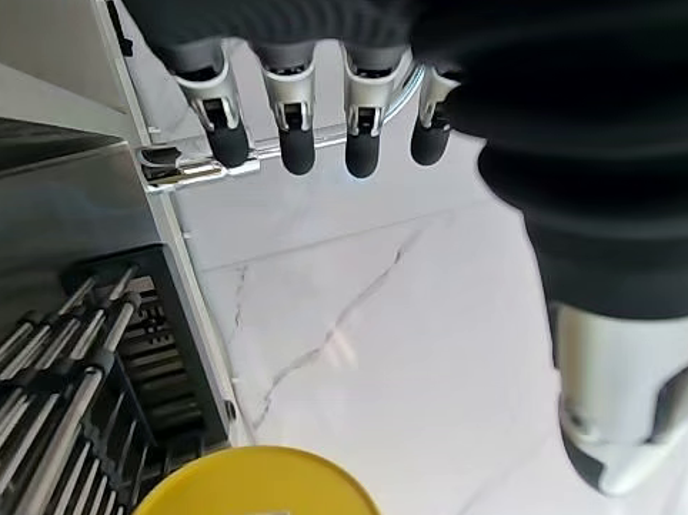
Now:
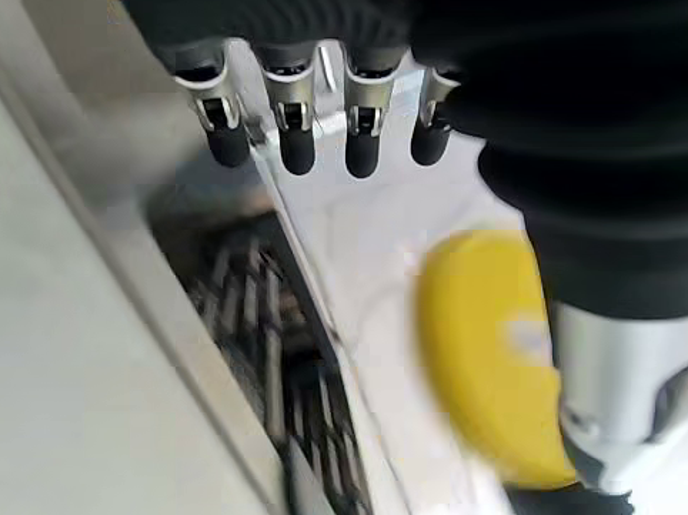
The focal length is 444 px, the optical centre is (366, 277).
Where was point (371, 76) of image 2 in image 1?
on the gripper
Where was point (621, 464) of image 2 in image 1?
on the gripper
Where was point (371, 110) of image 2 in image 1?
on the gripper
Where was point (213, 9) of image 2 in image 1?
on the gripper
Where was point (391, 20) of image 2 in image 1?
on the gripper
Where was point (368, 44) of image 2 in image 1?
on the gripper
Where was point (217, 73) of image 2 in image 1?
on the gripper
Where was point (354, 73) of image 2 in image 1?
on the gripper
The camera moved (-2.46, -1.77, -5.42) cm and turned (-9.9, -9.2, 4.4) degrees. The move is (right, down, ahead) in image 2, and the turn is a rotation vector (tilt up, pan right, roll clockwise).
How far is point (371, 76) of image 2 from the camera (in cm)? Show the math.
Same point in image 1: it moves with the camera, so can't triangulate
Estimated depth: about 13.6 cm
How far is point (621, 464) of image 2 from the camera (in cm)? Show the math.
Same point in image 1: it moves with the camera, so can't triangulate
Estimated depth: about 9.1 cm
